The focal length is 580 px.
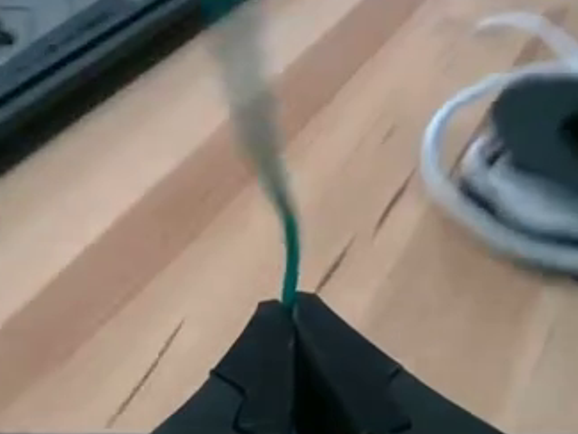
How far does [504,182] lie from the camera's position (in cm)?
18.4

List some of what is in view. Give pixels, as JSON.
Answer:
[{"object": "teal cord", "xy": [287, 280]}]

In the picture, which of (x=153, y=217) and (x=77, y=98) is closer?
(x=153, y=217)

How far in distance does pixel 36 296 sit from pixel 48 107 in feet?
0.271

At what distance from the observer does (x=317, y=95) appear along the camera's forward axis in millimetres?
253

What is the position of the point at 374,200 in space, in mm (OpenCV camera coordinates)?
(30, -6, 209)

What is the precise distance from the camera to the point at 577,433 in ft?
0.505

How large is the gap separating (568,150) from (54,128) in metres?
0.182

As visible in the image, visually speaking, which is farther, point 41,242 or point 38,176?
point 38,176

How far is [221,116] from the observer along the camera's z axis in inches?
9.37

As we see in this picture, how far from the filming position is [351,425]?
2.56 inches

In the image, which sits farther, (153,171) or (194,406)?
(153,171)

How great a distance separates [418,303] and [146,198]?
99 mm

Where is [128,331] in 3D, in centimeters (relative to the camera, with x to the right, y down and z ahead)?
(-4.7, 3.4, 16.4)

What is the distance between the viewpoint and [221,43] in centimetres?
27.9

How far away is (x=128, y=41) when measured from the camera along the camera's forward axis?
24.3 cm

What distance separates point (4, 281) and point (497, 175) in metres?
0.158

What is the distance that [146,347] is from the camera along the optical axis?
161 millimetres
